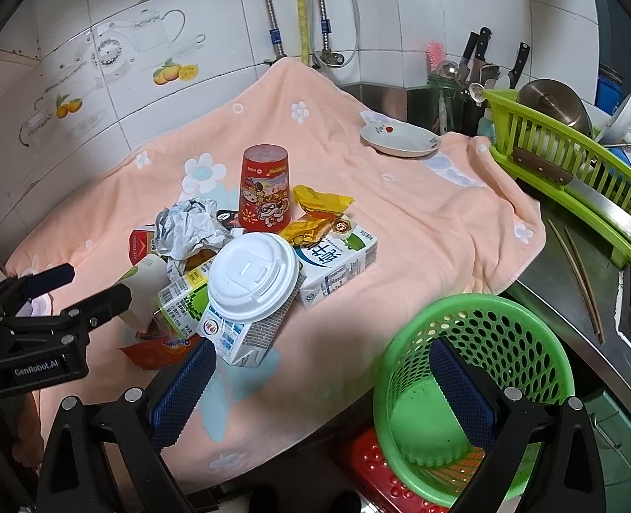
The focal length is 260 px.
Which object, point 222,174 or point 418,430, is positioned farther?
point 222,174

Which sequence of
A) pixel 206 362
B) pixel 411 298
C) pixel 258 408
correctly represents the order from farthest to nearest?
pixel 411 298, pixel 258 408, pixel 206 362

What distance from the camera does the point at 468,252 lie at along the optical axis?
30.2 cm

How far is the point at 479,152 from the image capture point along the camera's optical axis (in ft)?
1.352

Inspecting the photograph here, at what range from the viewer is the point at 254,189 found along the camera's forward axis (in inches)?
12.30

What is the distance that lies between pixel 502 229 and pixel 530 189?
0.657ft

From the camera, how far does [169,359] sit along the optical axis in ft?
0.819

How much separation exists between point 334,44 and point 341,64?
100 millimetres

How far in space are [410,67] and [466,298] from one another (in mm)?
613

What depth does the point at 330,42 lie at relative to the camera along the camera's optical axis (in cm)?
53.0

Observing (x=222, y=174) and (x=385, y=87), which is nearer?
(x=222, y=174)

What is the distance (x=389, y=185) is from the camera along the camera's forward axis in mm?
422

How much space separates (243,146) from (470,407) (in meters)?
0.589

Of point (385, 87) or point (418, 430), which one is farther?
point (385, 87)

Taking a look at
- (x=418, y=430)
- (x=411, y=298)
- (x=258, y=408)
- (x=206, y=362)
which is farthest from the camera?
(x=418, y=430)

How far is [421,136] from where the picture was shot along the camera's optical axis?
1.812 ft

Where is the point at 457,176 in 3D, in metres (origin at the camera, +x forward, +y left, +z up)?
(0.445, -0.277, 0.158)

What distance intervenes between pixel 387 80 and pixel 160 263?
70.3 centimetres

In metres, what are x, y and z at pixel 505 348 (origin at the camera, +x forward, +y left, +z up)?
(0.307, -0.290, -0.138)

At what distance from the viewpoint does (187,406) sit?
76 millimetres

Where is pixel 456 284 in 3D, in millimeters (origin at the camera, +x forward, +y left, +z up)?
(302, -181, -35)

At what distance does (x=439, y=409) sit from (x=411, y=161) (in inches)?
19.66

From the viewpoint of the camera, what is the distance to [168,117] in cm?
44.6
